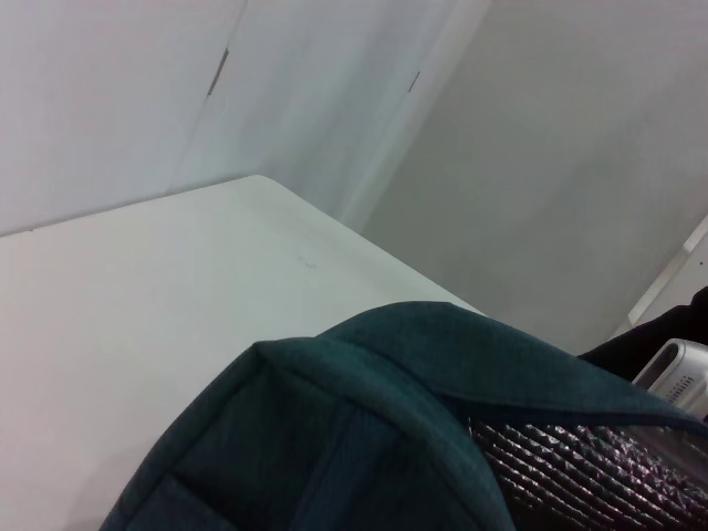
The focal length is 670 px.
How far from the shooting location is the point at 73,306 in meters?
0.440

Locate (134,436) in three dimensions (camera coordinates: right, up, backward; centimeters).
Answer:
(-11.6, -9.2, -37.2)

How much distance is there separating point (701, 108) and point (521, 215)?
41.4 cm

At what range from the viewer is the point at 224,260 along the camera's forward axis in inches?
23.49

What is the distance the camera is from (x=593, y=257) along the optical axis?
1529 mm

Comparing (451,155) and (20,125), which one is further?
(451,155)

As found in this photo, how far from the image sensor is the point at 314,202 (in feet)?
3.592

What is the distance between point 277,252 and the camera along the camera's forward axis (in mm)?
667

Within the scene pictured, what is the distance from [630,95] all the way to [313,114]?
34.25 inches

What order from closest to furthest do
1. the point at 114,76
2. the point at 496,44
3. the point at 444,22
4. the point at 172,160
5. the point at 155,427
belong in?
the point at 155,427 < the point at 114,76 < the point at 172,160 < the point at 444,22 < the point at 496,44

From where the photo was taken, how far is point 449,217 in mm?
1587

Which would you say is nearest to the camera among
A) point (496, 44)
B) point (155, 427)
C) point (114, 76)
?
point (155, 427)

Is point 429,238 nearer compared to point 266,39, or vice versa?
point 266,39

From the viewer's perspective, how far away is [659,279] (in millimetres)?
1529

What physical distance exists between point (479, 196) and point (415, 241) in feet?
0.618

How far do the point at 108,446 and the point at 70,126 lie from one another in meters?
0.210

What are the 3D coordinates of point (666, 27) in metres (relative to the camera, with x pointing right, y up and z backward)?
(0.636, 0.483, -1.356)

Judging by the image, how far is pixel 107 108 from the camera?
46.5cm

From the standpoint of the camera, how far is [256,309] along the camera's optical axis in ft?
1.814

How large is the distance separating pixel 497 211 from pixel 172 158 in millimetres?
1088

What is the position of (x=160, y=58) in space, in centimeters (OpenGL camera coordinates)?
(-13.2, 15.0, -48.2)

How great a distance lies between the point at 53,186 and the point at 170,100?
116mm

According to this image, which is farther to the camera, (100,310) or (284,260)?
(284,260)
